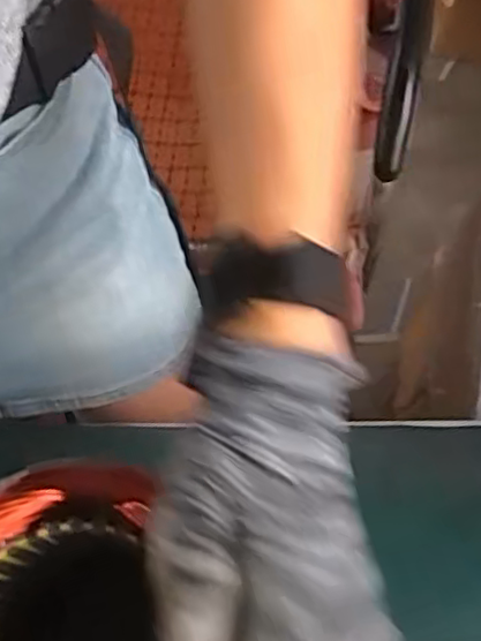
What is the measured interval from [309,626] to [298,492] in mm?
43

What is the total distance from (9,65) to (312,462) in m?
0.210

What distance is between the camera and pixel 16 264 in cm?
42.5

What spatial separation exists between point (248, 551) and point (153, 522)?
3.2 centimetres

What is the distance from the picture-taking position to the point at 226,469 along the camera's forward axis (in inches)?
9.55

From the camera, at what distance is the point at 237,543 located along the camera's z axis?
23.4 cm

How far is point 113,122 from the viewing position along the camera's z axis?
445mm

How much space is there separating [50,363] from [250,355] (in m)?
0.266

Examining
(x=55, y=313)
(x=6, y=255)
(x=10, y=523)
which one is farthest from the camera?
(x=55, y=313)

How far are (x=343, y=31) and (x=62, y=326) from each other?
271mm

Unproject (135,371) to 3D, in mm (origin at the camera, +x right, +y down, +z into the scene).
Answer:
(-80, 39, 545)

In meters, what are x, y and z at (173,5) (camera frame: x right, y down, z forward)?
(-0.080, -0.365, 0.857)

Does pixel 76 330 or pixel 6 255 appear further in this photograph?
pixel 76 330

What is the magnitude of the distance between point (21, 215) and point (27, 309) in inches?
3.03

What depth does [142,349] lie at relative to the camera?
1.750 feet

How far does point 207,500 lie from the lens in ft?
0.769

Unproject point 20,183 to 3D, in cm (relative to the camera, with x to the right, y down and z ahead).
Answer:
(-11.8, -7.3, 38.1)

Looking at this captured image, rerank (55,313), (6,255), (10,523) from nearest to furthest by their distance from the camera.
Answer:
(10,523) < (6,255) < (55,313)

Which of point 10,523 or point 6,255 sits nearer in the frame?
point 10,523

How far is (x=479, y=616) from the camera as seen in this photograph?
0.412 m

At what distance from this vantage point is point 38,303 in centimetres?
45.8

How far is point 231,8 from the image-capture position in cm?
28.7
